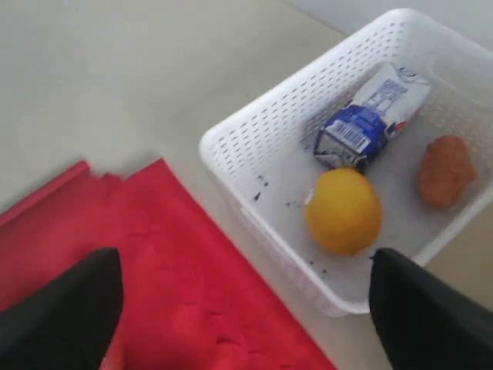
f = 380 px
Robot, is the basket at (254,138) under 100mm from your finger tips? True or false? False
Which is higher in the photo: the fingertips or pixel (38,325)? The fingertips
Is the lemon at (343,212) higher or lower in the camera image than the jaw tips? Higher
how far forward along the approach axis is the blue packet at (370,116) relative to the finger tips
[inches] 7.3in
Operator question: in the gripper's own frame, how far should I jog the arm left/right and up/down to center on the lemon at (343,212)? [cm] 6.9cm to the right, then 4.6cm down
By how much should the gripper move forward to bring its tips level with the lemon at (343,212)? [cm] 13.1cm
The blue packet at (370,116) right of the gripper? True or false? True
